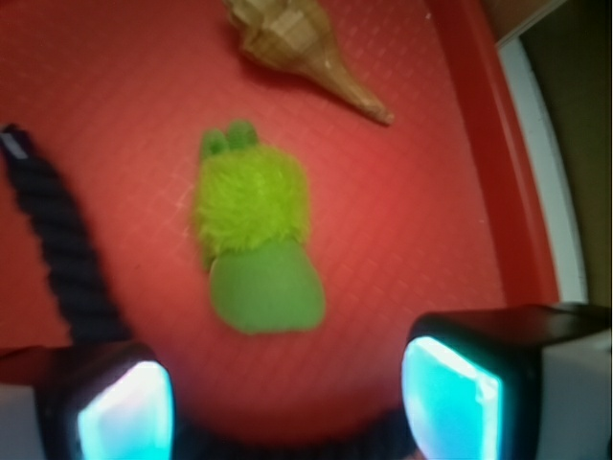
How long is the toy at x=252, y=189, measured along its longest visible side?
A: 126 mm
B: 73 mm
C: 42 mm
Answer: B
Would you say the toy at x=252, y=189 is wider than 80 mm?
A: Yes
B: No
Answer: B
